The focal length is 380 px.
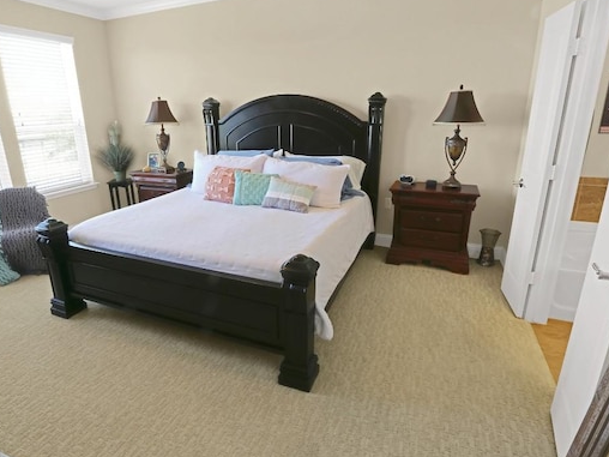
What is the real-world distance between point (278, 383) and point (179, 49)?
3824 millimetres

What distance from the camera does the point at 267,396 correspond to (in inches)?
78.7

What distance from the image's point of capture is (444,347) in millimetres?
2429

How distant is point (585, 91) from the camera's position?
88.2 inches

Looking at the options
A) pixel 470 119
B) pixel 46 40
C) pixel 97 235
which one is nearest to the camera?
pixel 97 235

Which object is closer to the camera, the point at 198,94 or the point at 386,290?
the point at 386,290

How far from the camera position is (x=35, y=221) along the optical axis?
11.8ft

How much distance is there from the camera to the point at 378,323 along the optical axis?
2.67m

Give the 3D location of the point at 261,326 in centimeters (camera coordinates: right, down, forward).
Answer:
(-24, 54, 210)

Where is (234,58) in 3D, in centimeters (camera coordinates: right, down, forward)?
(-76, -184, 399)

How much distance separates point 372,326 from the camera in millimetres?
2626

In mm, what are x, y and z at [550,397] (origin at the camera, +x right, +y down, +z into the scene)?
(1251, 861, 2044)

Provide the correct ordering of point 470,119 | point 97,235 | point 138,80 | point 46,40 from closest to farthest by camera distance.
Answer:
1. point 97,235
2. point 470,119
3. point 46,40
4. point 138,80

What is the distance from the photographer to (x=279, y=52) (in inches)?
150

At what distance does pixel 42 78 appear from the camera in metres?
3.91

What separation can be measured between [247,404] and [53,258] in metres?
1.70

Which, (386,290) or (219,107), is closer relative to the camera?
(386,290)

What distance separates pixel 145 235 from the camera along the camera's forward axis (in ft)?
7.95

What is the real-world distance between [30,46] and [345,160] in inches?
139

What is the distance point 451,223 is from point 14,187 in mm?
4231

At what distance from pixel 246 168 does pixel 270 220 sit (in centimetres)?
88

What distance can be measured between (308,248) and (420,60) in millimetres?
2276
